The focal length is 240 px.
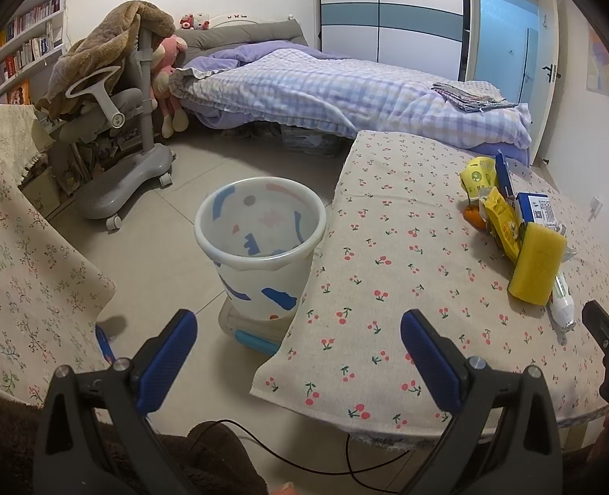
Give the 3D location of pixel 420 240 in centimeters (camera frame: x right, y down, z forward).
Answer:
(14.1, -0.8, 27.4)

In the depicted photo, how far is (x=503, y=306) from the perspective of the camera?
0.662 feet

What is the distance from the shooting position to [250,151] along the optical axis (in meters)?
1.16

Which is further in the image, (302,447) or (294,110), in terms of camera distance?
(294,110)

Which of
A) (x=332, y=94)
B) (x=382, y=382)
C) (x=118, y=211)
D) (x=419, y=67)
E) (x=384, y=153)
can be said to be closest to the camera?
(x=382, y=382)

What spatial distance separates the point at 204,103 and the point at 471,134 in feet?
4.01

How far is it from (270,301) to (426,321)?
0.29 metres

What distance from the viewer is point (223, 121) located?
107.5cm

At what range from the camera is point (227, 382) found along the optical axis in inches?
17.50

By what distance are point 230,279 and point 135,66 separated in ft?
3.37

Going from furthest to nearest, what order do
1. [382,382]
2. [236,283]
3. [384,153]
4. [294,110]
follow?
[294,110] → [384,153] → [236,283] → [382,382]

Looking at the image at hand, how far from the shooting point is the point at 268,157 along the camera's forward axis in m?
1.10

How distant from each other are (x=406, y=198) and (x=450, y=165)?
0.20 m

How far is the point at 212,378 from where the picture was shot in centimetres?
44.7

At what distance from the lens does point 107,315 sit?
52.5 centimetres

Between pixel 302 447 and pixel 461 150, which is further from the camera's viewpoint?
pixel 461 150

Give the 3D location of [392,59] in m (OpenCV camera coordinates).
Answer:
(0.913, -1.909, 1.828)

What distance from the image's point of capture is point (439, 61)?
1546mm

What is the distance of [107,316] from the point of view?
0.52 m

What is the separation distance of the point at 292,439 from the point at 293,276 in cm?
33.6

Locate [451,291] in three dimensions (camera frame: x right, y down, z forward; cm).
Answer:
(15.5, 4.6, 22.2)

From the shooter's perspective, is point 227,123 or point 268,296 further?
point 227,123

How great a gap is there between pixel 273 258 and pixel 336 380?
0.15 m
